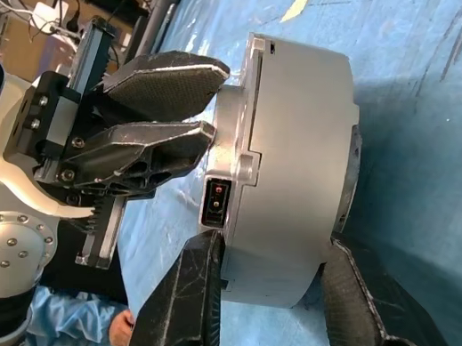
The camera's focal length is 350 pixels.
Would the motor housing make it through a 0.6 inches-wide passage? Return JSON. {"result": false}
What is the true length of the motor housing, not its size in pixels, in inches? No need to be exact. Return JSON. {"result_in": 3}
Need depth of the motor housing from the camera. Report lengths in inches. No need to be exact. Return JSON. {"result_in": 3}
